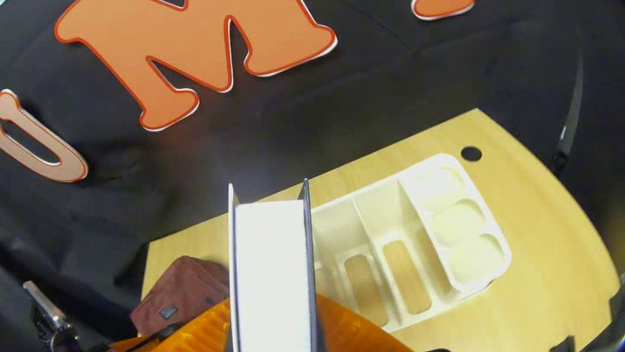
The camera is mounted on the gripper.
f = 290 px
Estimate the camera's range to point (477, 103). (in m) 0.657 m or so.
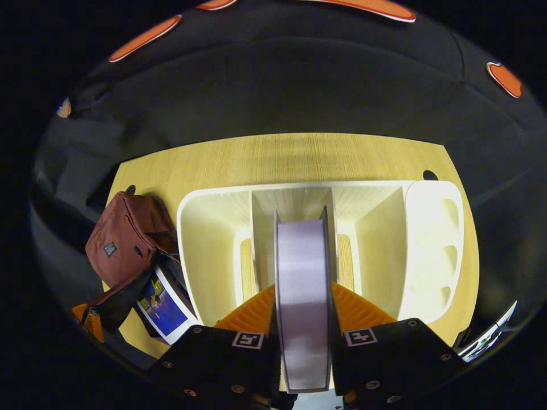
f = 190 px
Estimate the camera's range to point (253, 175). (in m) 0.396 m or so.
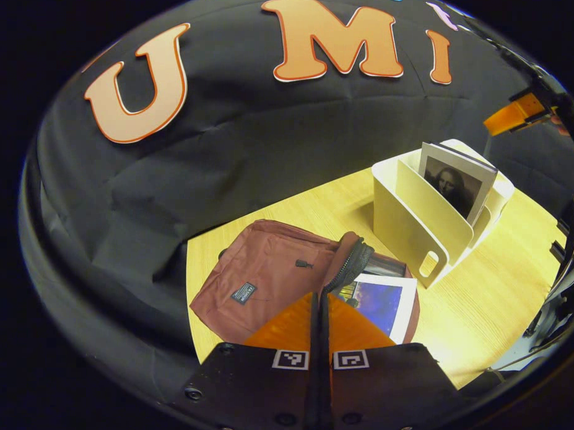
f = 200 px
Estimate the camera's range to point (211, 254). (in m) 0.540 m or so.
